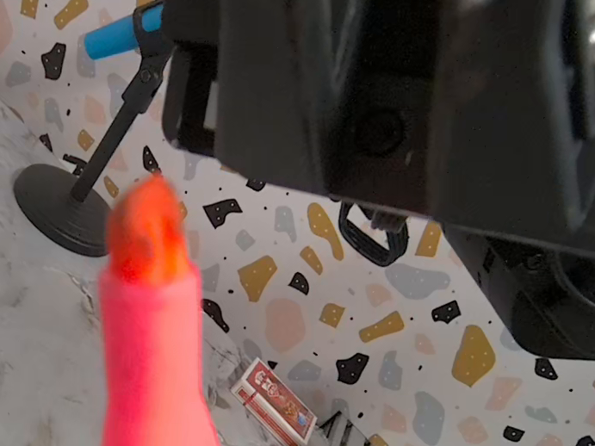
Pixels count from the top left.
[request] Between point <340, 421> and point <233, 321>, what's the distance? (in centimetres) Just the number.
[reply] 17.0
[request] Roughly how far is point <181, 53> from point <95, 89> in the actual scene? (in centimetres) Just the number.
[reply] 63.4
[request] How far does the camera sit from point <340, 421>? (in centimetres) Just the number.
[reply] 67.9
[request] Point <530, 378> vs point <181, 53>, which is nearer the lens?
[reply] point <181, 53>
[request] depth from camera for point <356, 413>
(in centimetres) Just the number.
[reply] 70.0
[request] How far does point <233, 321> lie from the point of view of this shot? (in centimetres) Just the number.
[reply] 71.0
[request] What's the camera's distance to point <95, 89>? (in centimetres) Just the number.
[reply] 71.5
